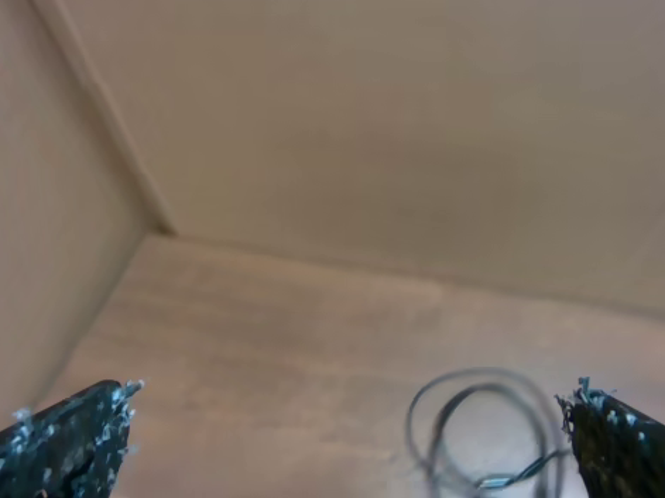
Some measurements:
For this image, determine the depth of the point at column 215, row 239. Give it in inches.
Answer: 30.2 inches.
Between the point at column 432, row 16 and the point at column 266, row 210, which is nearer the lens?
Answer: The point at column 432, row 16.
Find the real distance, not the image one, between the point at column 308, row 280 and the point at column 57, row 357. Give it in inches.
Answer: 14.9 inches.
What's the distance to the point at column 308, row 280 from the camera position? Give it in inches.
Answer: 28.6 inches.
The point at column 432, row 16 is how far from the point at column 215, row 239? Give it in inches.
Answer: 19.8 inches.
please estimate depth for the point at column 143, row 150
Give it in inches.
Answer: 25.3 inches.
